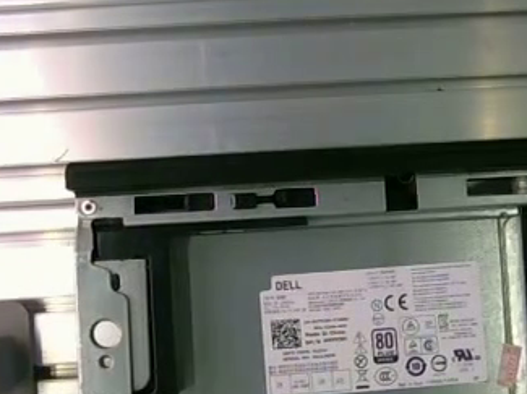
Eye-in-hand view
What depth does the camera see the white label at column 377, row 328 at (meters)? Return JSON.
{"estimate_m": 0.224}

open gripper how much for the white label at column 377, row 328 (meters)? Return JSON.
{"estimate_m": 0.042}

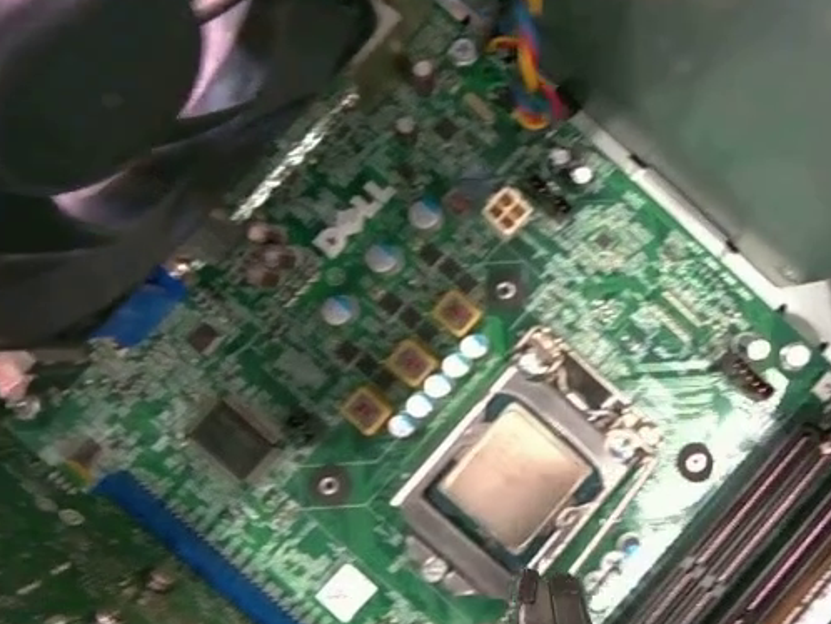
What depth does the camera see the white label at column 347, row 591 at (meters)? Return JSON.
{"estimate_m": 0.190}

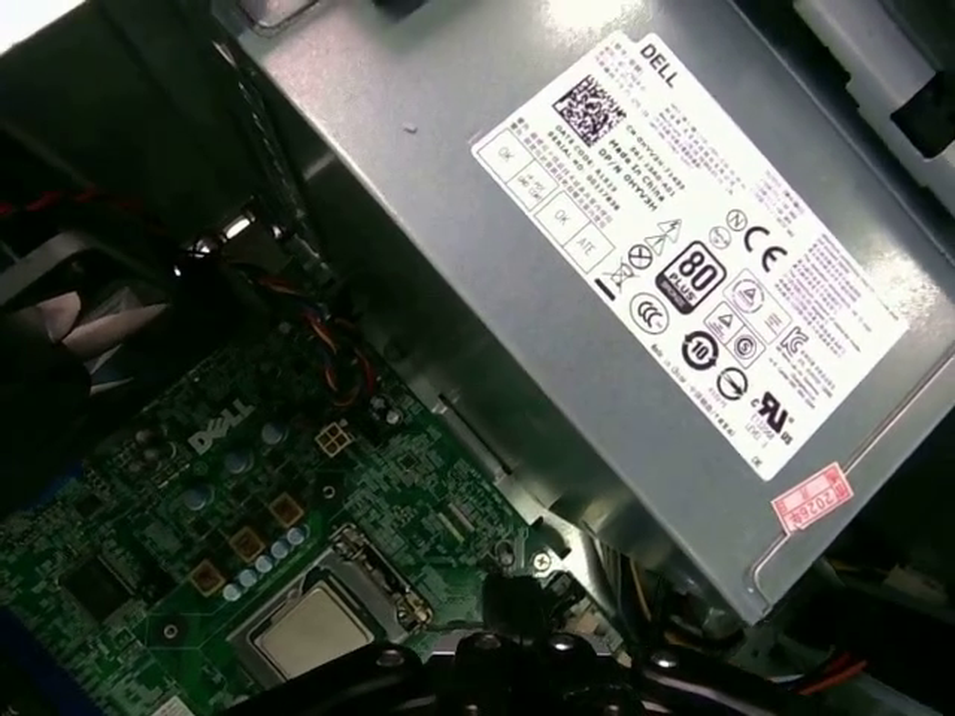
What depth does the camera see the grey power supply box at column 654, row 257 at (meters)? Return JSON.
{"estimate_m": 0.104}

